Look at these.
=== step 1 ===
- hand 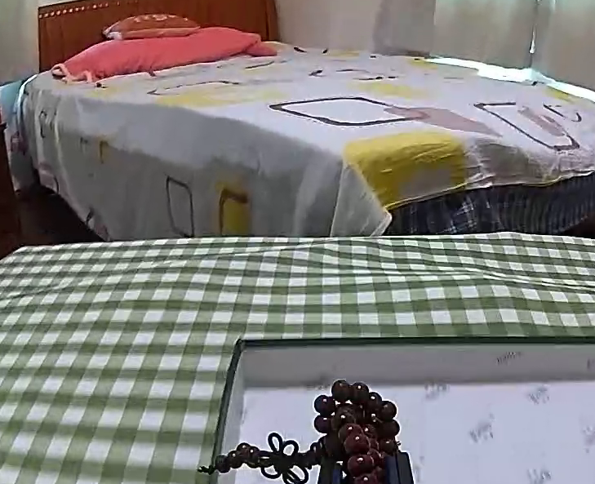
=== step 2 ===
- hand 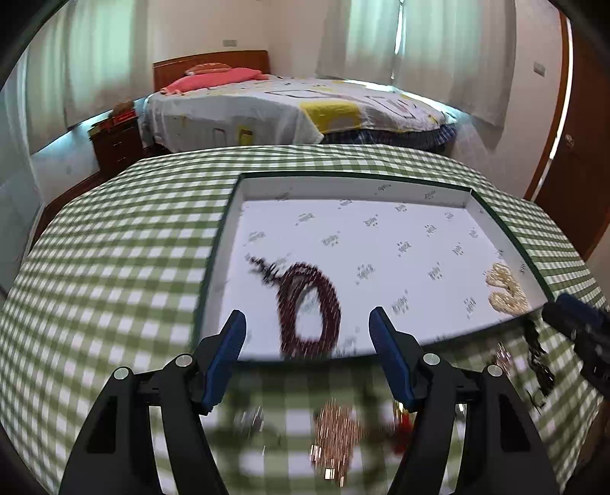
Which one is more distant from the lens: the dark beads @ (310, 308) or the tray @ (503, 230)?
The tray
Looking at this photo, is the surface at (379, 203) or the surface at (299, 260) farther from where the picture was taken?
The surface at (379, 203)
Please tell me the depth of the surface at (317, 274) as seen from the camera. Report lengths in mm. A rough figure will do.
Roughly 188 mm
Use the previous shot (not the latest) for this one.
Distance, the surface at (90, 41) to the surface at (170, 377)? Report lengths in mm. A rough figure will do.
Roughly 2346 mm
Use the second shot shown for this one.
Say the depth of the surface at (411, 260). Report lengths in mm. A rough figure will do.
Roughly 217 mm
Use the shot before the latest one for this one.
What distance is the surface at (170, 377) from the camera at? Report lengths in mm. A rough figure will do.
Roughly 329 mm
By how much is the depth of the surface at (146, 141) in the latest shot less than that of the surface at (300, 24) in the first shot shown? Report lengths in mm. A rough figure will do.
1081 mm
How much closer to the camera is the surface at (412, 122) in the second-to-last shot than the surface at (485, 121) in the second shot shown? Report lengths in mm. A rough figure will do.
267 mm
